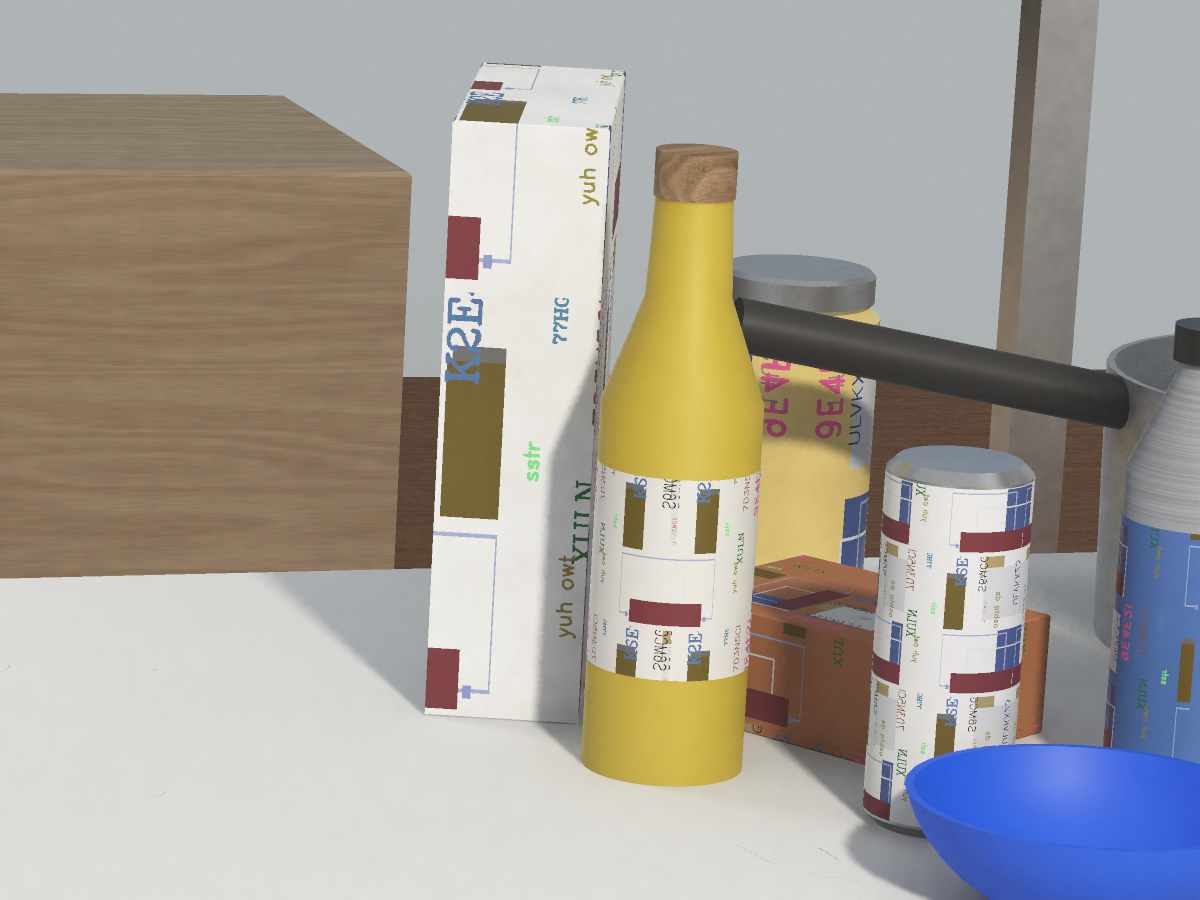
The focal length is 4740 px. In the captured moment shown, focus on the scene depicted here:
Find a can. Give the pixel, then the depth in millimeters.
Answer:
(945,615), 1668 millimeters

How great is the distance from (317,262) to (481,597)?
8.841 ft

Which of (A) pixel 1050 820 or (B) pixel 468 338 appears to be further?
(B) pixel 468 338

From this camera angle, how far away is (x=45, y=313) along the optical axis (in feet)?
14.457

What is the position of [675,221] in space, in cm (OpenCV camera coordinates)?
(2.7, -8.2, 170.9)

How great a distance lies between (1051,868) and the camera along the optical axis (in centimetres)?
156.3

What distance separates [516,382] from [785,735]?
169mm

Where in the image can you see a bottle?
[676,502]

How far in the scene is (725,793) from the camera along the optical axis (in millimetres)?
1732

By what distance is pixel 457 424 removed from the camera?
1788 millimetres

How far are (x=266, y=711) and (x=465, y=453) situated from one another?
4.94 inches

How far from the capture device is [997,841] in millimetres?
1567

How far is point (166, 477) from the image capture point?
4478mm

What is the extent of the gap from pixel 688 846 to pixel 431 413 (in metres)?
4.645

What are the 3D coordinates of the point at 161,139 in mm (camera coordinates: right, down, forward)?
(-425, -301, 4600)

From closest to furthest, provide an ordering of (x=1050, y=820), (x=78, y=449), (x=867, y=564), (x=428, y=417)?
(x=1050, y=820), (x=867, y=564), (x=78, y=449), (x=428, y=417)

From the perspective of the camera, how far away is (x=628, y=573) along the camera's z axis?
1724 millimetres

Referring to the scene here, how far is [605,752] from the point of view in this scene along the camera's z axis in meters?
1.743

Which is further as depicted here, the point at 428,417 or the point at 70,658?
the point at 428,417
